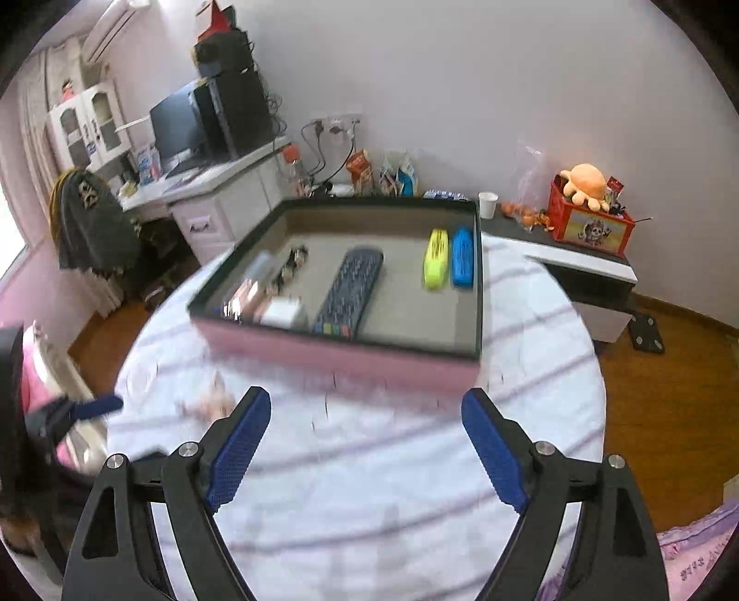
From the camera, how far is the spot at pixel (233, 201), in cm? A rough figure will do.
89 cm.

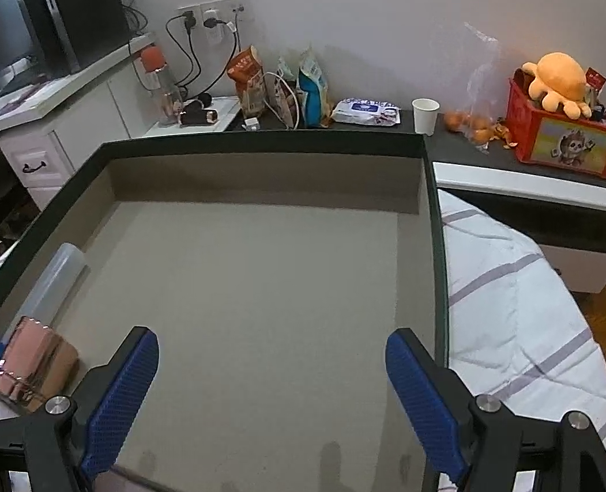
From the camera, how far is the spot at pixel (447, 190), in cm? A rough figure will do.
77 cm.

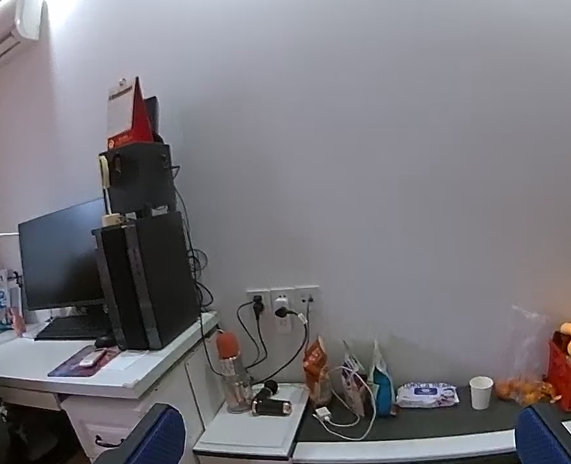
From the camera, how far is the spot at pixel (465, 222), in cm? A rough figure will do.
113 cm.

